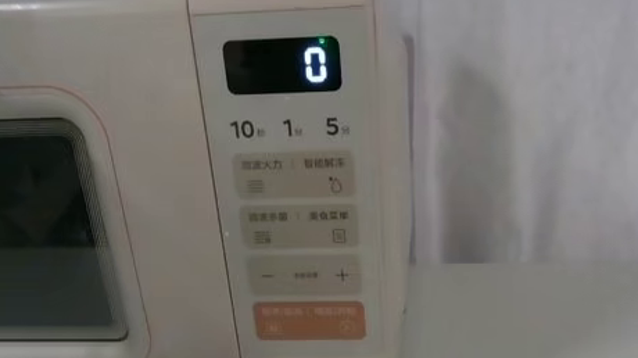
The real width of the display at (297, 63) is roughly 2.3 cm.
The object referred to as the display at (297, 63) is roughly 5.2 cm long.
